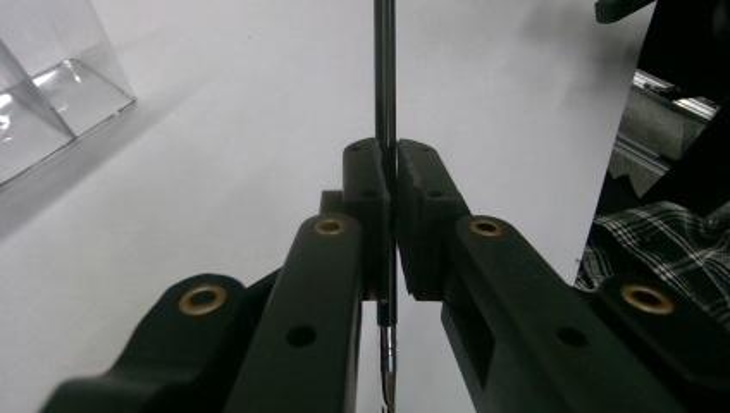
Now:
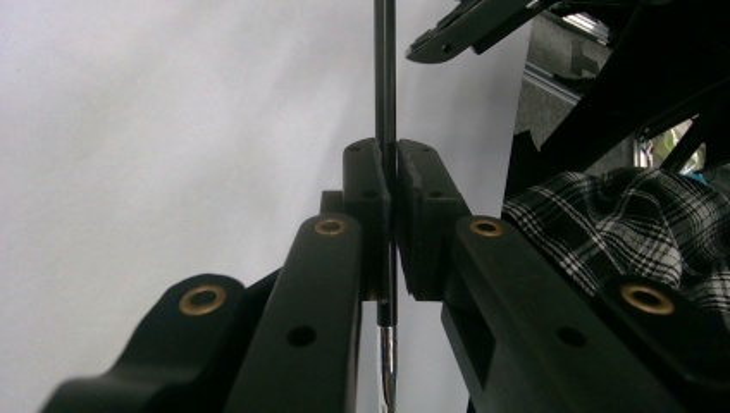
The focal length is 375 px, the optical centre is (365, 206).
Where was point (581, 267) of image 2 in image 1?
[676, 276]
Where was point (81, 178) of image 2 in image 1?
[301, 131]
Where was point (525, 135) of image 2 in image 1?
[625, 179]
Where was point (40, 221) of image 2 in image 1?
[277, 151]
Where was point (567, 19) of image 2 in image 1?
[679, 104]
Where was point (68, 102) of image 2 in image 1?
[297, 88]
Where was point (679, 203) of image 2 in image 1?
out of view
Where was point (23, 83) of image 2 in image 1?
[274, 75]
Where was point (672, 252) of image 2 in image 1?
out of view
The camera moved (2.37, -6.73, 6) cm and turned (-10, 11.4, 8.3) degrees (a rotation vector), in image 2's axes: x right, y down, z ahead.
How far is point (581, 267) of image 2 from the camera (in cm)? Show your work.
Same point in image 1: (676, 276)
Lens distortion: small
With the camera's turn undone = (676, 276) rotated by (10, -11.4, -8.3) degrees = (567, 171)
Disparity in y = 171 − 267 = -96 px
Pixels from centre = 171 − 206 = -35 px
Depth = (focal length × move down − pixels from centre × move ahead) ÷ disparity = (375 × (-6.73) − (-35) × 6) ÷ (-96) = (-2523.75 − (-210)) ÷ (-96) = -2313.75 ÷ (-96) = 24.1 cm
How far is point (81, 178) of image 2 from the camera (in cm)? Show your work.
Same point in image 1: (301, 131)
Lens distortion: small
With the camera's turn undone = (301, 131) rotated by (10, -11.4, -8.3) degrees = (198, 70)
Disparity in x = 198 − 81 = 117 px
Pixels from centre = 198 − 365 = -167 px
Depth = (focal length × move right − pixels from centre × move ahead) ÷ disparity = (375 × 2.37 − (-167) × 6) ÷ 117 = (888.75 − (-1002)) ÷ 117 = 1890.75 ÷ 117 = 16.2 cm
